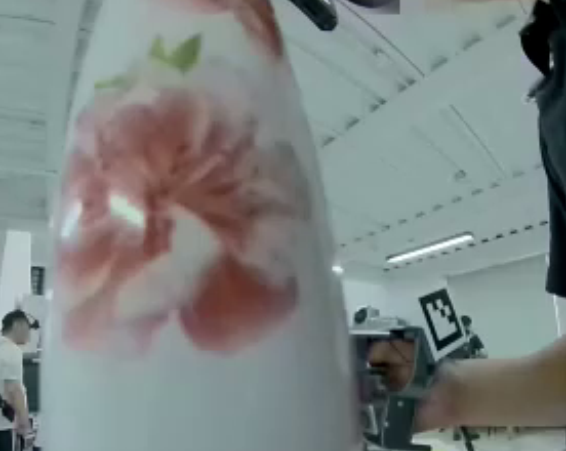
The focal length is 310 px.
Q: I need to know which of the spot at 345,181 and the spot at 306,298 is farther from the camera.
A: the spot at 345,181
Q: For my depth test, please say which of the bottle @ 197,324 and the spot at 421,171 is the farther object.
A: the spot at 421,171
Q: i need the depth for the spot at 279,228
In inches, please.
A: 2.9 inches
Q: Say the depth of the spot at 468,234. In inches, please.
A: 140.0 inches
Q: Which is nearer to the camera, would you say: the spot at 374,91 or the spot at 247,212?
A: the spot at 247,212
